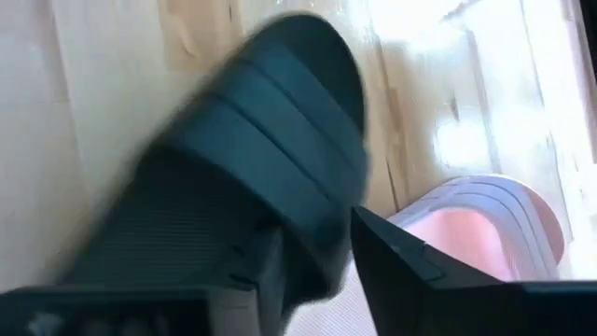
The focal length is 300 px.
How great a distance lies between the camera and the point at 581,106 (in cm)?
35.4

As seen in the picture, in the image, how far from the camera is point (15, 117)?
12.4 centimetres

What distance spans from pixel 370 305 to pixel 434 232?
124mm

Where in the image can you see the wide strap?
(271, 150)

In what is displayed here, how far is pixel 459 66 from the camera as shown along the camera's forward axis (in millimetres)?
259

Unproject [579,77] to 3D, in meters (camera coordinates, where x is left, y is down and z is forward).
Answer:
(-0.338, -0.108, 0.360)

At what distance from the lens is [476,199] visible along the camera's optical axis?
0.194m

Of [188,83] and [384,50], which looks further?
[384,50]

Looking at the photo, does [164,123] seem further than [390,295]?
Yes

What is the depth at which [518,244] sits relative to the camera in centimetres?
17.9

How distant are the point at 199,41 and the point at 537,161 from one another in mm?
328

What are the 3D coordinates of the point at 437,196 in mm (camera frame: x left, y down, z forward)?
(-98, 21, 211)

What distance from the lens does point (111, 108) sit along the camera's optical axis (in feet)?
0.459

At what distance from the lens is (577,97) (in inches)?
13.83

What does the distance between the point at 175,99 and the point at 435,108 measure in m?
0.192

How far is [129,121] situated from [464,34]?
27.7 cm

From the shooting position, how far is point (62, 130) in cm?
13.1

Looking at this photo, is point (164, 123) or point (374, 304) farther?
point (164, 123)
